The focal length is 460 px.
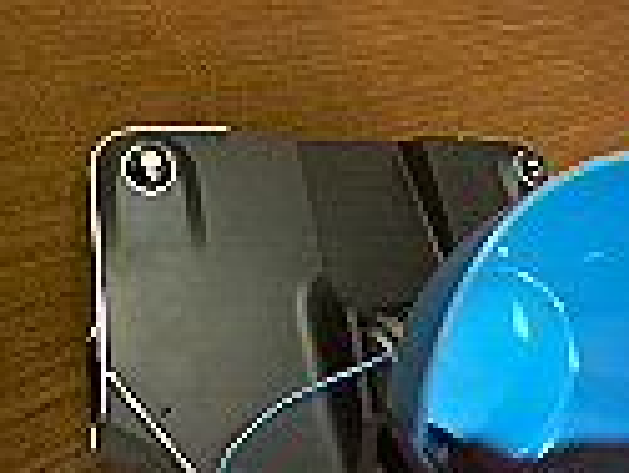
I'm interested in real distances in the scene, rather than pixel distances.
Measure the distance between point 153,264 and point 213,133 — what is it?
0.17 metres

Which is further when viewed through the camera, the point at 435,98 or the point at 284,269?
the point at 435,98

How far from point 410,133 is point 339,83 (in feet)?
0.51

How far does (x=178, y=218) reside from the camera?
0.48 meters

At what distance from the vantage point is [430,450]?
14.0 cm

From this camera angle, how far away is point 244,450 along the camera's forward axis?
41.5 centimetres

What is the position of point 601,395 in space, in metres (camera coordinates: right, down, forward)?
(0.125, 0.069, 0.196)

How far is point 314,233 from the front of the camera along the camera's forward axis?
1.700 feet

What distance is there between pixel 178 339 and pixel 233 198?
0.530 ft

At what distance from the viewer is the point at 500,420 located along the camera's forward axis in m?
0.19

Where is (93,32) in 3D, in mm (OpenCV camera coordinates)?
(-366, -338, 759)

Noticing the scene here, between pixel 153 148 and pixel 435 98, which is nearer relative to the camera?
pixel 153 148

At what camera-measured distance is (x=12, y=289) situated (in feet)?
1.81

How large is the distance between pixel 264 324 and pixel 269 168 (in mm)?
184

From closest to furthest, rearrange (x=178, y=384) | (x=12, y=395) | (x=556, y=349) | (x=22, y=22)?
(x=556, y=349)
(x=178, y=384)
(x=12, y=395)
(x=22, y=22)

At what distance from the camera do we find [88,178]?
1.942 feet

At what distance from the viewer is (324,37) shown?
851 mm

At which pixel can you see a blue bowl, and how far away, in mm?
(606, 314), 199 mm
